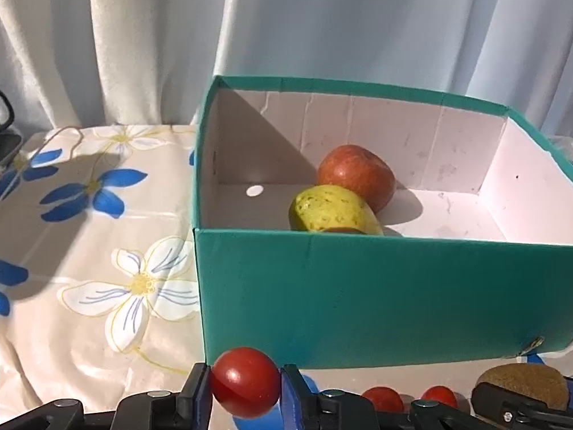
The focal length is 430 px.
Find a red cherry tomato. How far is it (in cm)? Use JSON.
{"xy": [242, 377], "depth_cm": 13.1}
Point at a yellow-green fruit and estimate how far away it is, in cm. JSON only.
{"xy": [325, 208], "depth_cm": 28.2}
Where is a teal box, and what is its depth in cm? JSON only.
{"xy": [499, 252], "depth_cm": 18.3}
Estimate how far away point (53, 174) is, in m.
0.41
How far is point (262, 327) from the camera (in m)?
0.22
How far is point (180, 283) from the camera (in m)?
0.30
